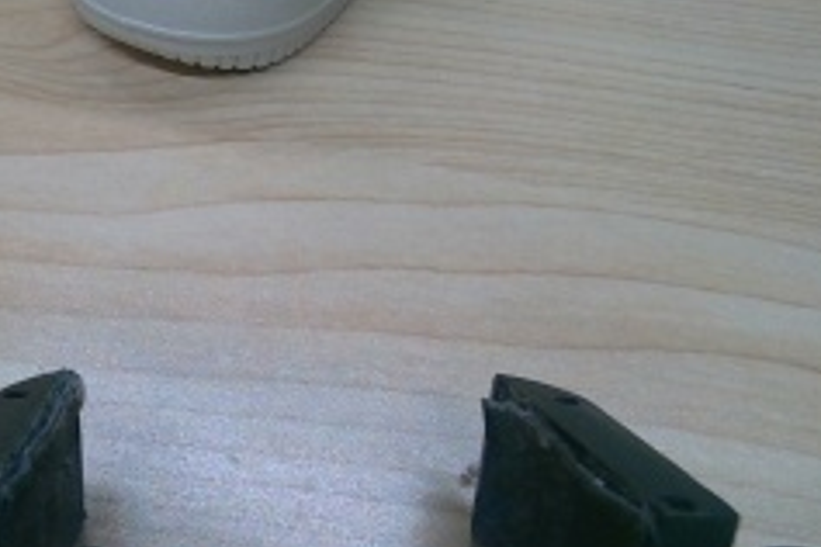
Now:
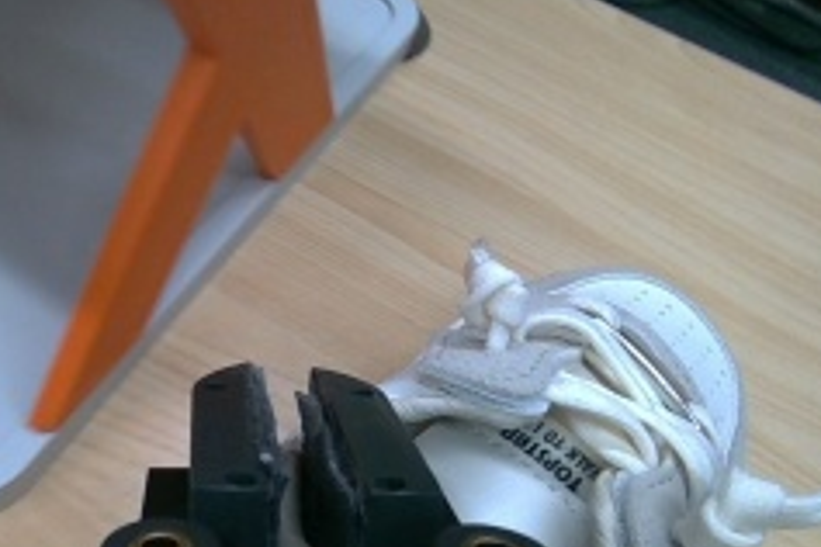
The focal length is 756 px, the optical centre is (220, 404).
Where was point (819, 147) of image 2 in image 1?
out of view
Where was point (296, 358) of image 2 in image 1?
out of view
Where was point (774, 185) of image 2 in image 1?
out of view
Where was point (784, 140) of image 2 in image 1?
out of view
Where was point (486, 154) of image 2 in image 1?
out of view
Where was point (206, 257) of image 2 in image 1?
out of view
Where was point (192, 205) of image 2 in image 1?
out of view
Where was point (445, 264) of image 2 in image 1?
out of view
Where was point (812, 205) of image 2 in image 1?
out of view
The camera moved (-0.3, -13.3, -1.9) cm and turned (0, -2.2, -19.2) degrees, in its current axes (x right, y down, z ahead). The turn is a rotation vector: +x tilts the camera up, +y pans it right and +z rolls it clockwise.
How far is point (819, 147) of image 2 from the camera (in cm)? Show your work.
Match in image 1: out of view, so can't triangulate
Estimated depth ≈ 29.9 cm
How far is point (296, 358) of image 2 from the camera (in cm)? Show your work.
Match in image 1: out of view, so can't triangulate
Estimated depth ≈ 21.7 cm
